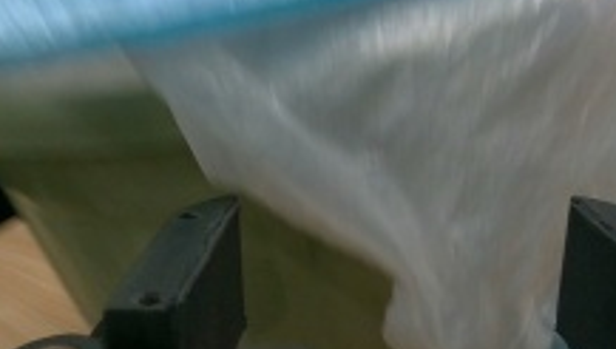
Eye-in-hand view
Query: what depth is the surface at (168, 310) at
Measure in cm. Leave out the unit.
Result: 7.1
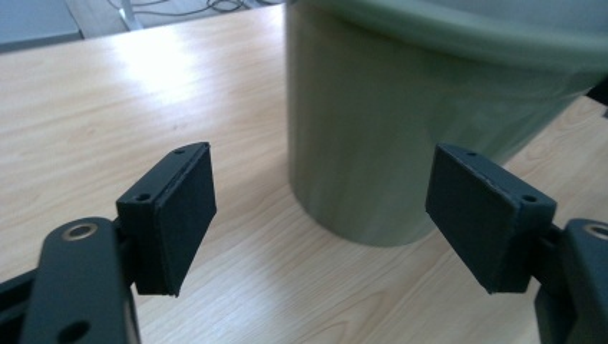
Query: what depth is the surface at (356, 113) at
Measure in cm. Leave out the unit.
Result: 16.8
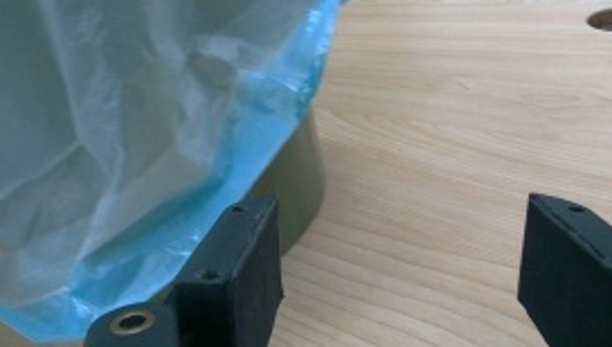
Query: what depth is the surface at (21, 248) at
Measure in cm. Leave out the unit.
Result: 16.7
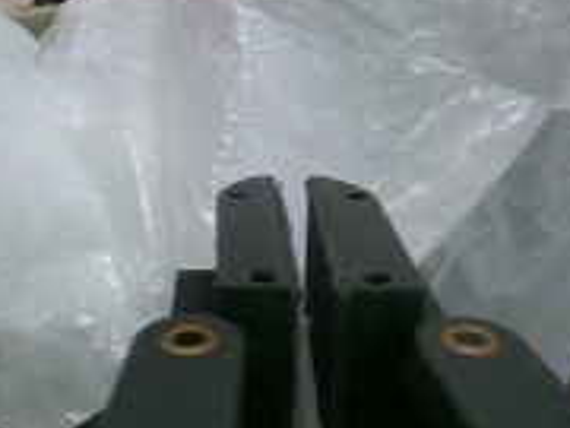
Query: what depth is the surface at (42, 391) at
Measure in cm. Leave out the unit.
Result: 12.5
